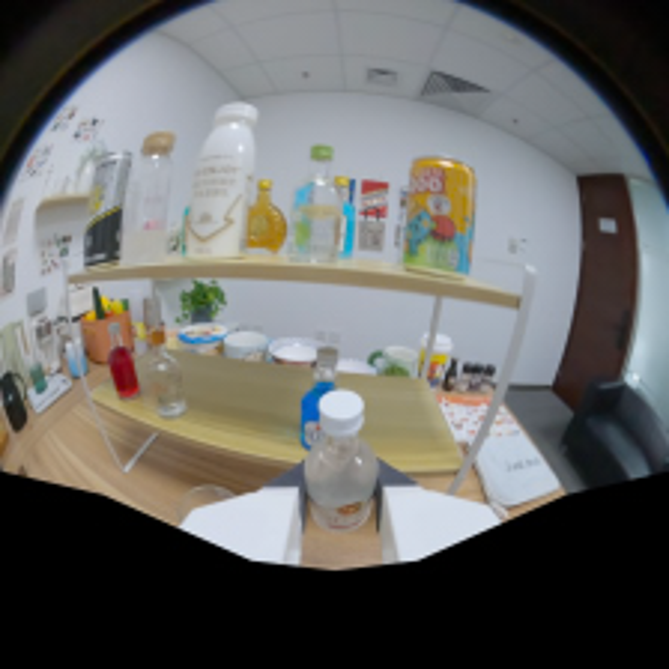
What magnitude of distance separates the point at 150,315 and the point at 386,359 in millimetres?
697

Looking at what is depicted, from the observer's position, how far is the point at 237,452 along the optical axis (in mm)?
218

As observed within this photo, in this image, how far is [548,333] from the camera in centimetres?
197.0

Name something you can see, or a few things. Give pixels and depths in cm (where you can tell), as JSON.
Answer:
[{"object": "small clear bottle", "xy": [341, 476]}, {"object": "glass", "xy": [168, 386]}, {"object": "red drink", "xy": [123, 365], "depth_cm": 23.7}, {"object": "white jug", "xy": [222, 180], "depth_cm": 15.8}, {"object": "blue-capped bottle", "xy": [315, 410]}]

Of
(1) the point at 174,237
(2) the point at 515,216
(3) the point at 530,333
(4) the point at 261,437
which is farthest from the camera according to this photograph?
(3) the point at 530,333

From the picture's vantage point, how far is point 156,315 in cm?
66.3

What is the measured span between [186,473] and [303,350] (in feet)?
1.42

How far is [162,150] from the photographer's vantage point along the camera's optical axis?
0.16m

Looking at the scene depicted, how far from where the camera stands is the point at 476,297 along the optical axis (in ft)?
0.52

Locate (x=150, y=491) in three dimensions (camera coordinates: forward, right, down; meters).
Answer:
(0.271, -0.287, 0.242)

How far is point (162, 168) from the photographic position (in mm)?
168

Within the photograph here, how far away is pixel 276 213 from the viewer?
27.3 centimetres

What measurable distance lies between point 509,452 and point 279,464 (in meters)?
0.46

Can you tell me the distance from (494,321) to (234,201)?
2.35 metres

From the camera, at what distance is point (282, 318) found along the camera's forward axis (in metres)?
2.11

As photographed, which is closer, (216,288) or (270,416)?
(270,416)

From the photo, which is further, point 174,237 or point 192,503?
point 174,237

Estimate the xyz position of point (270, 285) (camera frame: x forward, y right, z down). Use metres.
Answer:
(2.024, -0.516, -0.410)
